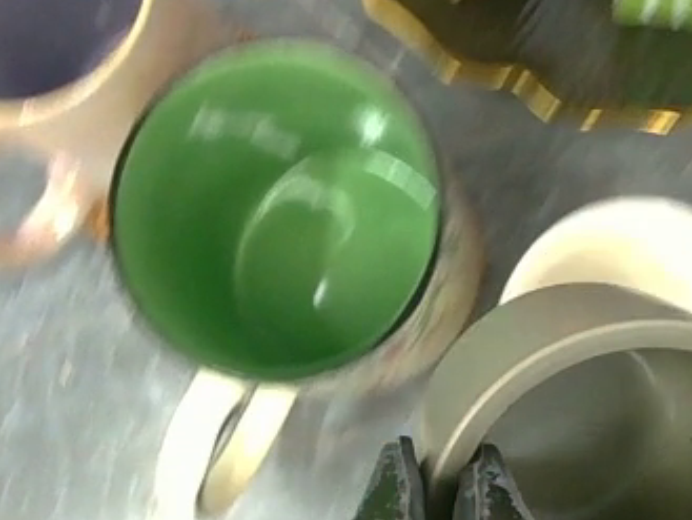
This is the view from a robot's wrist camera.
Between the surface at [688, 93] and the surface at [9, 340], the object deeper in the scene is the surface at [9, 340].
Judging by eye, the surface at [592, 38] is 38 centimeters from the camera.
Of the surface at [316, 85] and the surface at [22, 154], the one sitting further away is the surface at [22, 154].
Of the surface at [369, 466] and the surface at [125, 173], the camera is farther from the surface at [369, 466].
